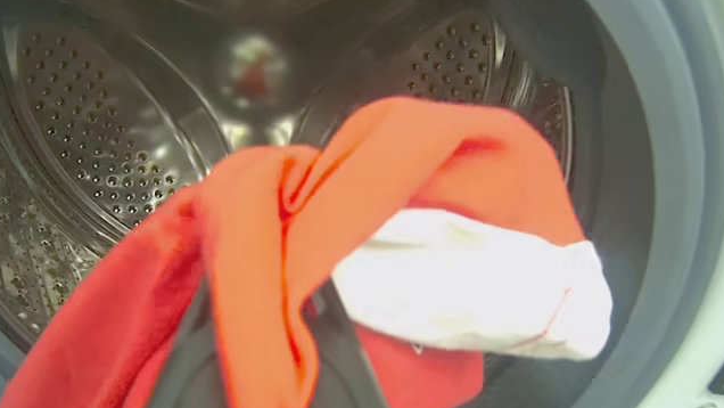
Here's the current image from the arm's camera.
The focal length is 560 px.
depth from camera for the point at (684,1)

approximately 174 millimeters

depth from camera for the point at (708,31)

approximately 180 millimeters

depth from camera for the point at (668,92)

approximately 183 millimeters

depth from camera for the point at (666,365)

approximately 239 millimeters

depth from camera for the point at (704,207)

approximately 206 millimeters

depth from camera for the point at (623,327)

approximately 234 millimeters

